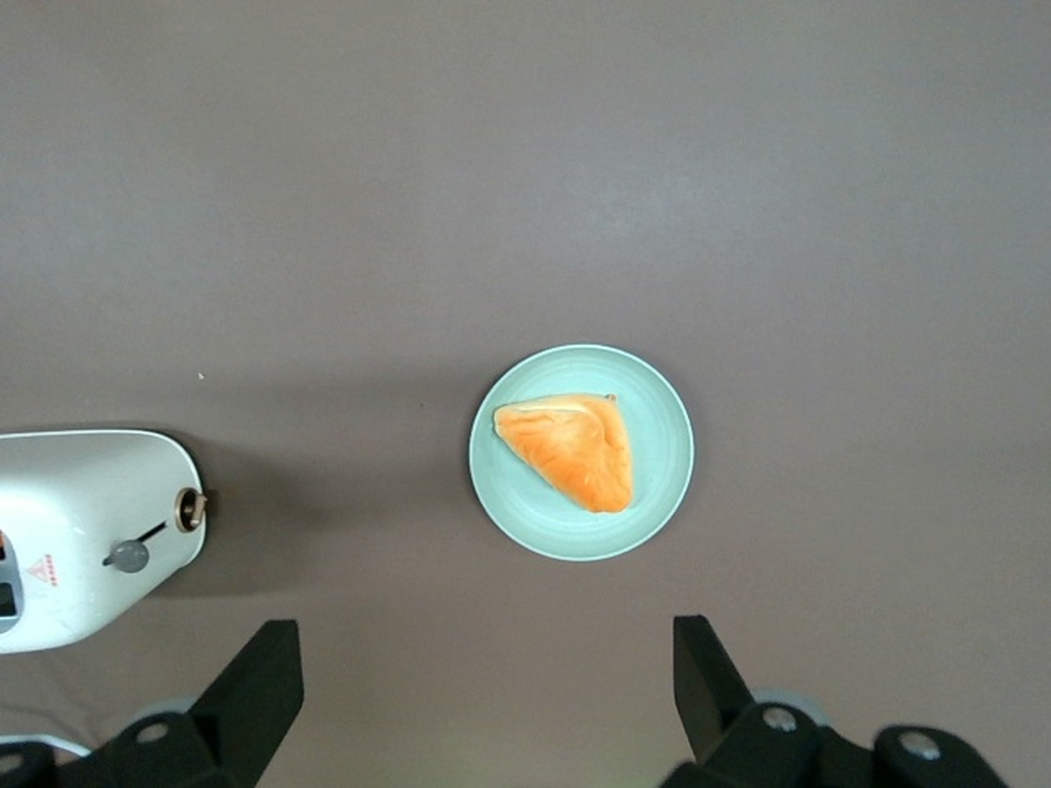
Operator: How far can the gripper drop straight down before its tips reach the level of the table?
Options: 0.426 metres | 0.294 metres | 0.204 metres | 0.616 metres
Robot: 0.426 metres
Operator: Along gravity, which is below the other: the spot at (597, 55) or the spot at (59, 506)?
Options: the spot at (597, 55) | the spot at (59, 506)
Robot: the spot at (597, 55)
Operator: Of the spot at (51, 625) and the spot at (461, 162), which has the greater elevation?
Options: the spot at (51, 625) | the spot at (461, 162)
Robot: the spot at (51, 625)
